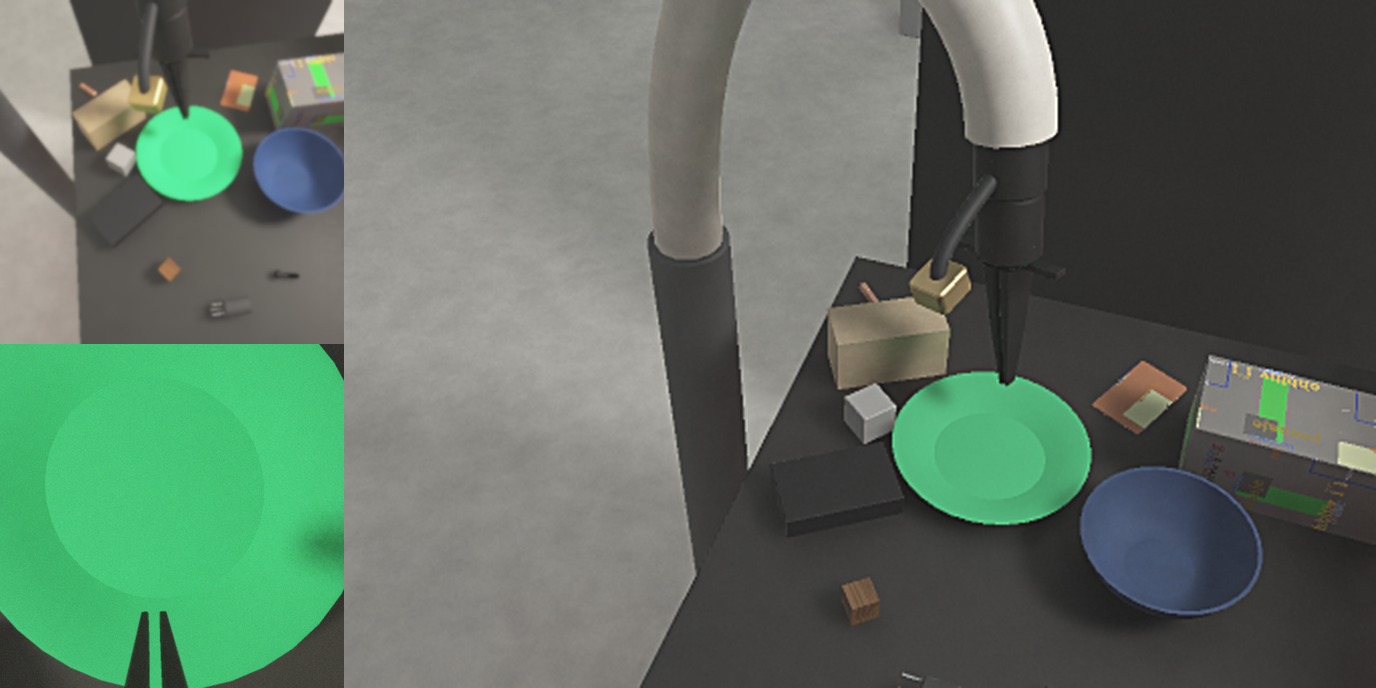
From where the picture was taken, point (107, 357) is about 7.3 inches away.
From where the picture was taken, the plate at (160, 498) is about 7.9 inches away.
From where the picture was taken, point (110, 413) is about 7.7 inches away.
From where the picture was taken, point (300, 423) is about 6.9 inches away.
From where the picture was taken, point (18, 665) is about 9.4 inches away.
